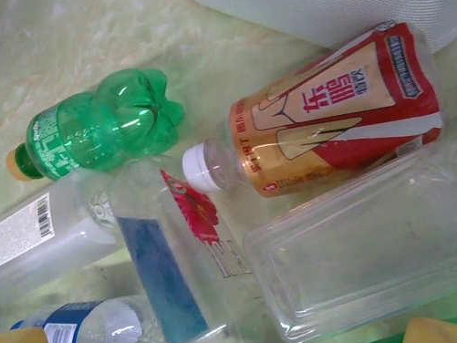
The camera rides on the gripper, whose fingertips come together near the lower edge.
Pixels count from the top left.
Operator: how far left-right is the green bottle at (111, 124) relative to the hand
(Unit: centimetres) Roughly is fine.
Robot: left: 7 centimetres
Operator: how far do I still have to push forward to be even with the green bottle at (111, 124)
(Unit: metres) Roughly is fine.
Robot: about 0.16 metres
